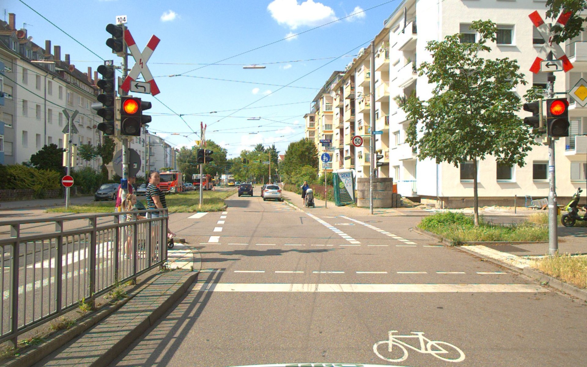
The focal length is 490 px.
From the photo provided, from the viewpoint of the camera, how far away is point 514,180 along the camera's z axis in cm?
3182

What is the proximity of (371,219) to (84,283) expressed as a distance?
58.3 feet

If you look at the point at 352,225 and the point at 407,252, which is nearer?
the point at 407,252

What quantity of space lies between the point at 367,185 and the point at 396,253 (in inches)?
761

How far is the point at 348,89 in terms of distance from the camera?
58.9 meters

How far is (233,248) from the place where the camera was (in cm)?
1152

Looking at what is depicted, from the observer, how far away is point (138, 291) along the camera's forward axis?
630 cm

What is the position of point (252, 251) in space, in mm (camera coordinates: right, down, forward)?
(-1037, 1512, 11101)

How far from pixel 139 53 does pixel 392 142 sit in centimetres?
3430

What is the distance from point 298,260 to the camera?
379 inches

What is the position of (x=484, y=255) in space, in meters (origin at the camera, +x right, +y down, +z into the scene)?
(3.90, 1.50, 10.35)

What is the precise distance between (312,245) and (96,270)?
7436mm

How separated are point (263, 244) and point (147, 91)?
4.44 m

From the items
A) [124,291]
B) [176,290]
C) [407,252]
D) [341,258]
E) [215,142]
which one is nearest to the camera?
[124,291]

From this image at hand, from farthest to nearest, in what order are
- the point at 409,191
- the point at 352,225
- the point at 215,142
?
1. the point at 409,191
2. the point at 215,142
3. the point at 352,225

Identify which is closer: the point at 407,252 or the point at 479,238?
the point at 407,252

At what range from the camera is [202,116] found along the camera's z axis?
1043 inches

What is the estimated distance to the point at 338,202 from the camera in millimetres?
32607

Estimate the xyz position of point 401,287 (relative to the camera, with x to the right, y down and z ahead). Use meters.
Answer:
(1.50, 1.47, 7.14)

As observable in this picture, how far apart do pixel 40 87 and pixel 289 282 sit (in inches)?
2311

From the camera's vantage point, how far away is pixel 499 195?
31752 mm

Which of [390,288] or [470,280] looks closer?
[390,288]

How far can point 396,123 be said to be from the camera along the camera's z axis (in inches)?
1622
